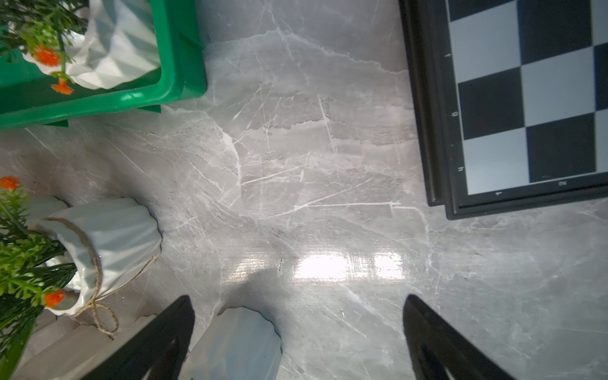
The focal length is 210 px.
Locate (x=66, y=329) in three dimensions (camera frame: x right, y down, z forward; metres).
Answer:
(-0.355, 0.205, 0.325)

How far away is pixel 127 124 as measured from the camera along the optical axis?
0.791 ft

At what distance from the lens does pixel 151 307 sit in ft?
0.92

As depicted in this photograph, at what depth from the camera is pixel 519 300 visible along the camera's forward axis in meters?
0.19

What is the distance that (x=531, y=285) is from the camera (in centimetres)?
18.6

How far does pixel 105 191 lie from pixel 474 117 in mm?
380

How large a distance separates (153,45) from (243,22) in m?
0.08

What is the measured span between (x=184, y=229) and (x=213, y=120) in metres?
0.12

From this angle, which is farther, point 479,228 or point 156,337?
point 479,228

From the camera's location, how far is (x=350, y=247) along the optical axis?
213 mm

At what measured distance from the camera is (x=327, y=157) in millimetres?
203

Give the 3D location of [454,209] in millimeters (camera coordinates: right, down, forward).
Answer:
(113, 15, 153)

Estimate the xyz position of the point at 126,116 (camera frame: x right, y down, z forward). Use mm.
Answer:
(-193, -74, 239)

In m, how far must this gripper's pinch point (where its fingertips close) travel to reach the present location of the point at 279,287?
0.15

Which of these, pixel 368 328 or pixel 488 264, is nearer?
pixel 488 264

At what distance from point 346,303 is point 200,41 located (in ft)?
0.94

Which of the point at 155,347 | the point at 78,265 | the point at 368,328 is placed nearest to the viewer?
the point at 155,347

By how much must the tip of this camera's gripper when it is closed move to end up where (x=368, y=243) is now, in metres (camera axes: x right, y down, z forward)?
(0.068, 0.002, 0.114)

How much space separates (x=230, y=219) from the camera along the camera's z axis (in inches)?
9.25

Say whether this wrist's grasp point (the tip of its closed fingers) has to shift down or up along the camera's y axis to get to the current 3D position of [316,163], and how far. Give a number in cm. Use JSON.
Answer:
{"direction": "up", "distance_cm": 7.1}

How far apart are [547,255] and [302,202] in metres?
0.21

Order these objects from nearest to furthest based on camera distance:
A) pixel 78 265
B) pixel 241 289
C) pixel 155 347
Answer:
pixel 155 347 → pixel 78 265 → pixel 241 289

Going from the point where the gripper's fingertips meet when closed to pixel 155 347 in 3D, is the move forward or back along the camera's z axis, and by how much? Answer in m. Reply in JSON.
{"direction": "back", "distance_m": 0.023}

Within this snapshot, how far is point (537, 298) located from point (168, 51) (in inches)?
13.94

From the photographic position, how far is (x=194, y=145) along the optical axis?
228 millimetres

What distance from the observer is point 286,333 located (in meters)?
0.24
